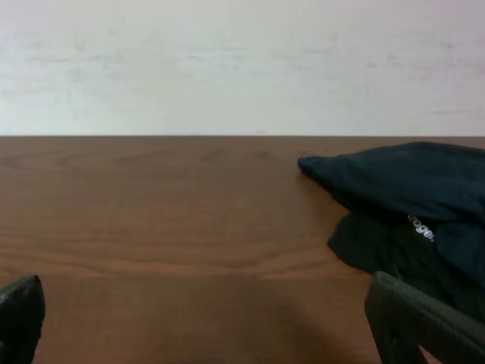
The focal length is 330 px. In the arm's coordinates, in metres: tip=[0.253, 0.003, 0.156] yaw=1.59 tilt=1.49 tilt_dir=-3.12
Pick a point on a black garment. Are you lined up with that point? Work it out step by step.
Black garment: at (432, 229)
Where the gripper would land, going straight down: below the image
Offset right in the image ≈ 0.218 m
Offset up in the image ≈ 0.189 m
Image right, in the arm's axes = (cos(yaw), sin(yaw)) = (cos(1.59), sin(1.59)) = (-0.019, 1.000)
Image up, in the arm's axes = (-sin(yaw), cos(yaw)) = (-1.000, -0.019)
Move = offset right × image right + offset up × image up = 0.218 × (-0.019, 1.000) + 0.189 × (-1.000, -0.019) = (-0.193, 0.214) m
Goal = tip + move = (0.253, 0.003) + (-0.193, 0.214) = (0.060, 0.217) m
Length of the move = √((-0.193)² + 0.214²) = 0.288 m
Lined up (within 0.02 m)? 0.288 ≥ 0.02, so no
